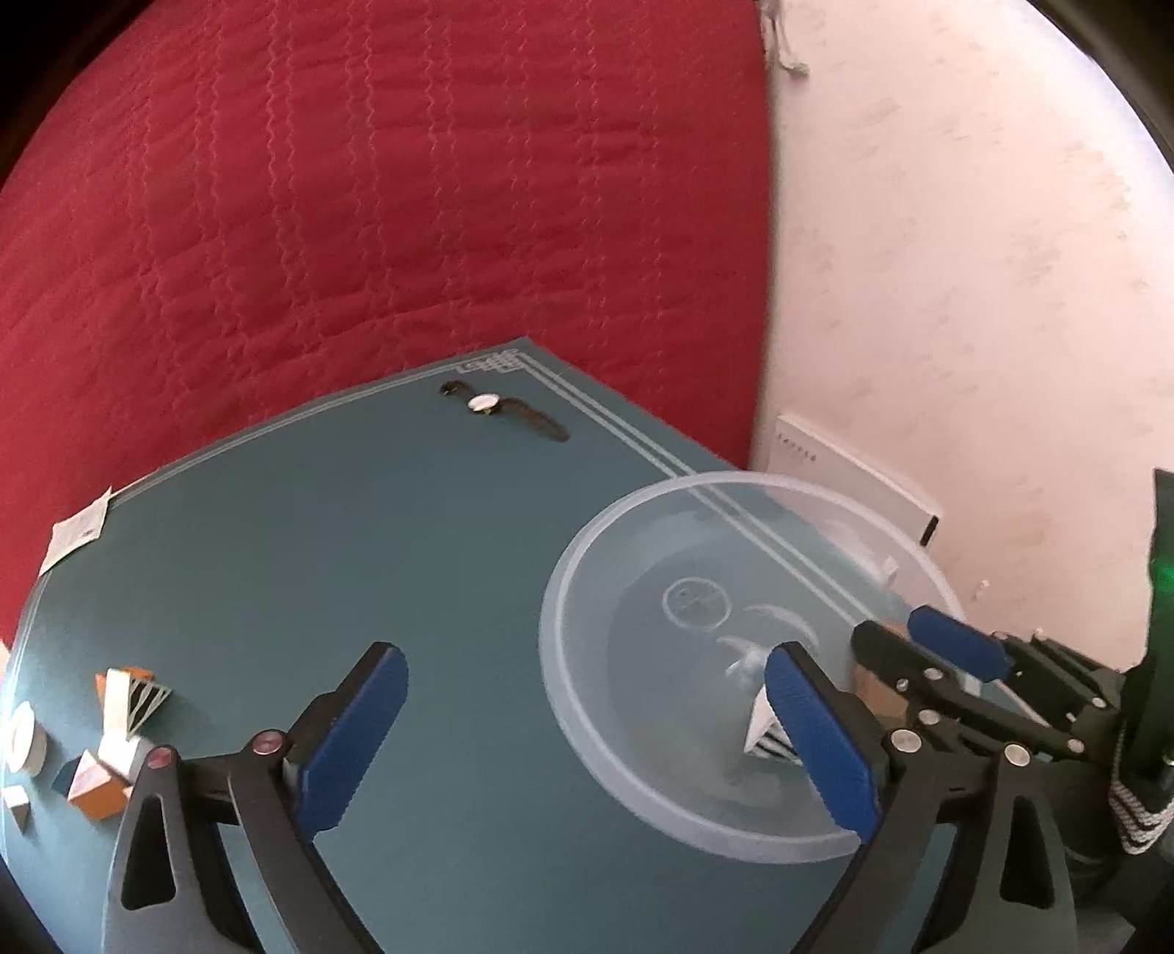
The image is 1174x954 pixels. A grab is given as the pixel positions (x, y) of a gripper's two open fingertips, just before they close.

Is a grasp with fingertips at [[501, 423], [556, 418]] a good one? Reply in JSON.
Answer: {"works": true}

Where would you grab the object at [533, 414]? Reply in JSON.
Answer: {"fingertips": [[524, 435], [554, 414]]}

